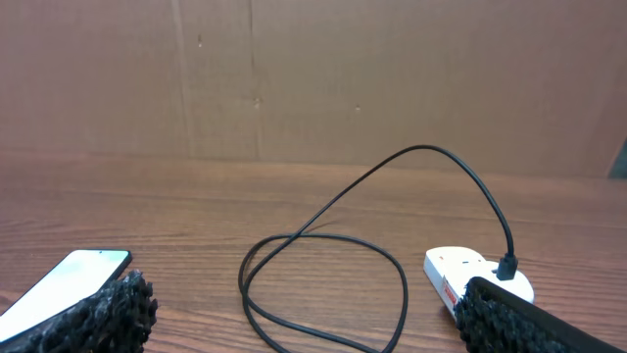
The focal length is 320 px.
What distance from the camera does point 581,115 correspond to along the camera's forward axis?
545 millimetres

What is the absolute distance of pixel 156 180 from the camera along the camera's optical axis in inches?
22.43

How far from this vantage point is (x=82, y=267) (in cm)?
35.4

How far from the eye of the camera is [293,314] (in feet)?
1.011

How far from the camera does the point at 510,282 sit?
0.265m

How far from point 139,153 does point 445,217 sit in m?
0.614

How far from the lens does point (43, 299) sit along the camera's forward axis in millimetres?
313

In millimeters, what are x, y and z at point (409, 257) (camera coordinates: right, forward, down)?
(120, 382, 99)

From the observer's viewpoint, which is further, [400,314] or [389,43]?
[389,43]

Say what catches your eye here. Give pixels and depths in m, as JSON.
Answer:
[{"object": "brown board wall", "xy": [343, 78], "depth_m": 0.570}]

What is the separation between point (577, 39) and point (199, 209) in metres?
0.650

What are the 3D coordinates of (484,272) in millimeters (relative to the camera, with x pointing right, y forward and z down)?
(154, 279, 86)

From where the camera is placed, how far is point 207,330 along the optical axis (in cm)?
29.2

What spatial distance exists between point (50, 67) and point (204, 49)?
0.326m

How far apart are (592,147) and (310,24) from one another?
547mm

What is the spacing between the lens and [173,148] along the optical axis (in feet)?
2.184

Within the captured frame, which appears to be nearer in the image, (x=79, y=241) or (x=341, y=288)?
(x=341, y=288)
